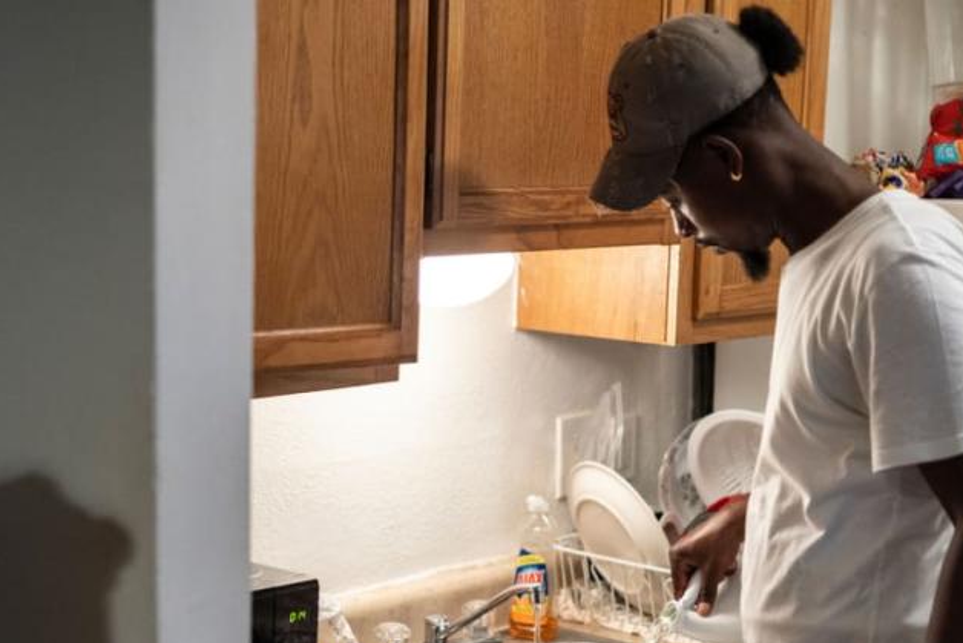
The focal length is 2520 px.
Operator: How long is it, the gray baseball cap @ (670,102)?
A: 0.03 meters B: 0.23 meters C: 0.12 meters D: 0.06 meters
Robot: B: 0.23 meters
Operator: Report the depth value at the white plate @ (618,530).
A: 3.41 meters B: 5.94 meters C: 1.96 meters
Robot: A: 3.41 meters
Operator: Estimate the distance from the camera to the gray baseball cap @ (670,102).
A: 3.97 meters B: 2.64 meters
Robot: B: 2.64 meters
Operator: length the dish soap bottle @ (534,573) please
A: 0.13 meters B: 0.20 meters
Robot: B: 0.20 meters
